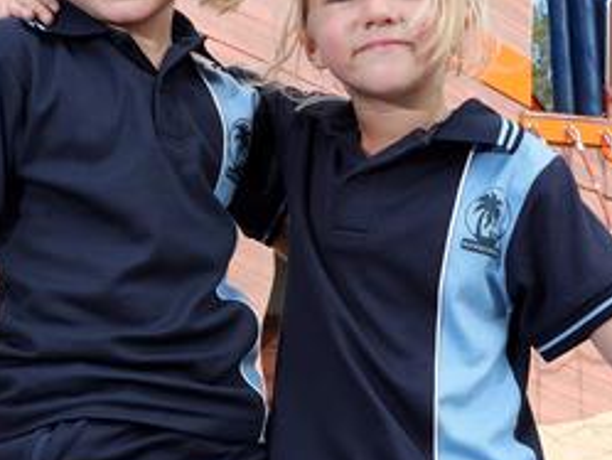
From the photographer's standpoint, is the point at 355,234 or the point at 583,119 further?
the point at 583,119

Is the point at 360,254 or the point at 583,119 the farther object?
the point at 583,119

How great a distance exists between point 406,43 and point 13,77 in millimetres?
383

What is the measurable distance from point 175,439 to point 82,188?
0.80 feet

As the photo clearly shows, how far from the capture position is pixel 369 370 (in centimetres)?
108

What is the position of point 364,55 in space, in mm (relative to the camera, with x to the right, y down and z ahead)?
(58, -173, 1154)

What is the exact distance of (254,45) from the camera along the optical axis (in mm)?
4428

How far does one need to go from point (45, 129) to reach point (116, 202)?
106mm

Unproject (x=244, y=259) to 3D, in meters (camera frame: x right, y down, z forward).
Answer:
(-0.23, 0.11, 4.34)

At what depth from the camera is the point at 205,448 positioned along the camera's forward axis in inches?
41.2

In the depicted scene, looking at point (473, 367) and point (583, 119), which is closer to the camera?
point (473, 367)

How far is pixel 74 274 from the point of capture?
3.48ft

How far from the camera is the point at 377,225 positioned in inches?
44.1

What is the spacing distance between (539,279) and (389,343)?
0.16m

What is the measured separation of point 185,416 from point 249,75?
49 cm

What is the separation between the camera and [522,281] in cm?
112

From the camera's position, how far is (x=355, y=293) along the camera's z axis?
1.11m

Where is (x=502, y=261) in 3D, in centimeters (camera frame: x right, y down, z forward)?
(19, 3, 112)

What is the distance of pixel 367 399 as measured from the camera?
106cm

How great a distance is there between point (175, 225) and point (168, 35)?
0.24 meters

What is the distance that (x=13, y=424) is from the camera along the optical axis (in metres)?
1.03
